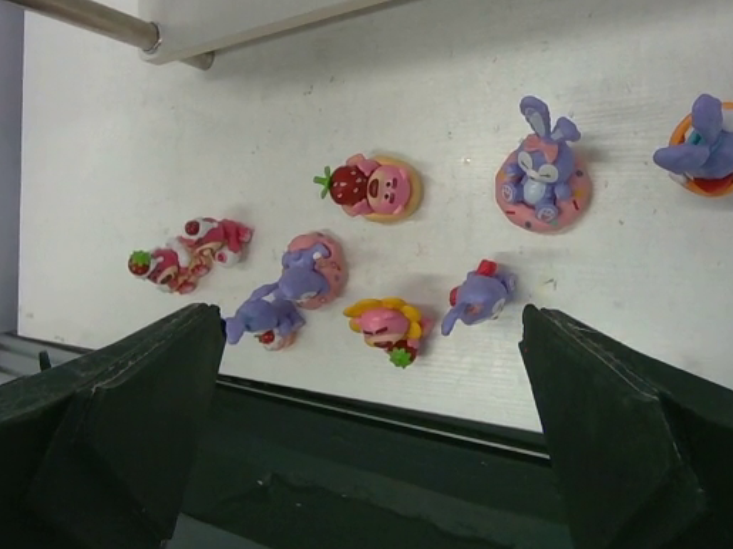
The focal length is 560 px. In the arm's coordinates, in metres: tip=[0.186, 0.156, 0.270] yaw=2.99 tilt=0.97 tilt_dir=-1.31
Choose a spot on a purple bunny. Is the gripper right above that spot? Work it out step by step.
Purple bunny: at (541, 169)
Where the gripper would land: (564, 237)
Error right in the picture: about -0.007 m
Error up in the picture: about 0.043 m
Picture right, in the arm's axes = (cos(yaw), sin(yaw)) = (cos(2.99), sin(2.99)) = (-0.989, 0.151)
Picture up, in the arm's axes = (-sin(yaw), cos(yaw)) = (-0.151, -0.989)
Move = error right * picture right + error up * picture up = -0.007 * (-0.989, 0.151) + 0.043 * (-0.151, -0.989) = (0.000, -0.044) m
Goal = tip + move = (0.186, 0.156) + (0.000, -0.044) = (0.186, 0.112) m
Distance to move = sqrt(0.000^2 + (-0.044)^2) = 0.044 m
Lined up (within 0.02 m)? 0.044 >= 0.02, so no
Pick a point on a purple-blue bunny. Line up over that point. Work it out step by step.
Purple-blue bunny: at (478, 300)
Where the gripper would land: (564, 237)
Error right in the picture: about -0.034 m
Error up in the picture: about -0.036 m
Picture right, in the arm's axes = (cos(yaw), sin(yaw)) = (cos(2.99), sin(2.99)) = (-0.989, 0.151)
Picture up, in the arm's axes = (-sin(yaw), cos(yaw)) = (-0.151, -0.989)
Move = error right * picture right + error up * picture up = -0.034 * (-0.989, 0.151) + (-0.036) * (-0.151, -0.989) = (0.039, 0.030) m
Goal = tip + move = (0.186, 0.156) + (0.039, 0.030) = (0.225, 0.186) m
Distance to move = sqrt(0.039^2 + 0.030^2) = 0.049 m
Lined up before the move (within 0.02 m)? 0.049 >= 0.02, so no
